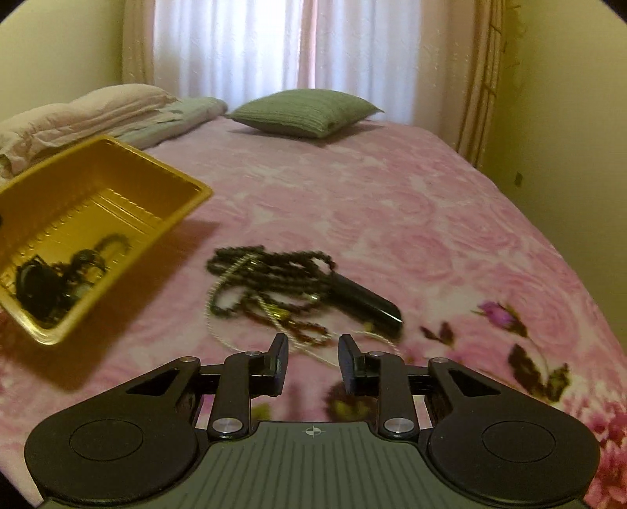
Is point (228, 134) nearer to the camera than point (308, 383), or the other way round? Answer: Point (308, 383) is nearer.
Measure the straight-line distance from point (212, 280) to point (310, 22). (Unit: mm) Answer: They're about 1962 millimetres apart.
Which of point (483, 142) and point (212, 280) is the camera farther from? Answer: Point (483, 142) is further away.
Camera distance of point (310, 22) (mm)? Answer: It's 1389 millimetres away.
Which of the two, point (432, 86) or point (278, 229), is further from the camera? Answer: Point (432, 86) sits farther back.
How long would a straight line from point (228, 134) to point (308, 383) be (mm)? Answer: Looks like 1007 millimetres.
